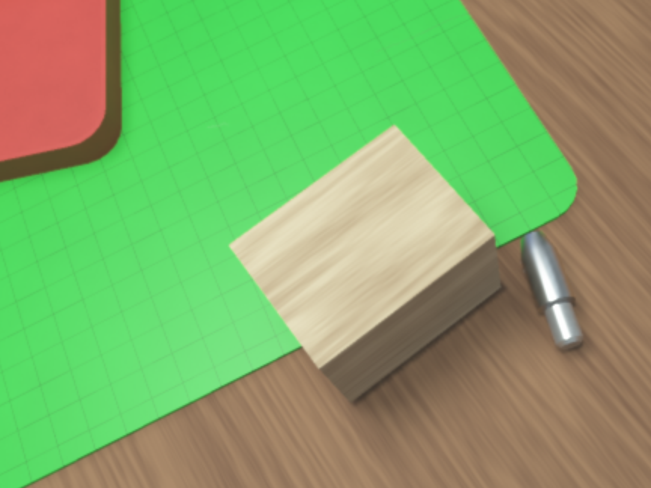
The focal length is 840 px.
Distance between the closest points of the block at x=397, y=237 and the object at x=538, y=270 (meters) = 0.008
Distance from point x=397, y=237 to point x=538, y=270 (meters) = 0.052
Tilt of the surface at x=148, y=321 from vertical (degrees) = 90
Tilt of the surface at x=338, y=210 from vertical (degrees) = 90
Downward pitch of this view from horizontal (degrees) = 63
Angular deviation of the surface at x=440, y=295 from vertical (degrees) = 0
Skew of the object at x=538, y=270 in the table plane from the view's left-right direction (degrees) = 77
